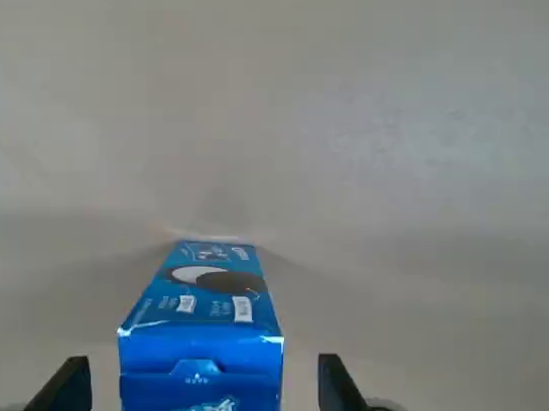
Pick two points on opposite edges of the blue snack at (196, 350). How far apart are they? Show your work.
Real size ≈ 6.0 cm
Endpoints: (118, 350), (283, 350)
Size in pixels = 283 − 118 = 165 px
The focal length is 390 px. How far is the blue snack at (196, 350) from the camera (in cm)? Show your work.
Distance from the camera = focal length × real size / size in pixels = 390 × 6.0 / 165 = 14.2 cm
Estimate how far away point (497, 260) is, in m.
0.314
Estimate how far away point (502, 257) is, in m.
0.314
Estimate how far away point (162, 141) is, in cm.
30.3
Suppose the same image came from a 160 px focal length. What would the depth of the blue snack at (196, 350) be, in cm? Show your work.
Distance from the camera = focal length × real size / size in pixels = 160 × 6.0 / 165 = 5.8 cm
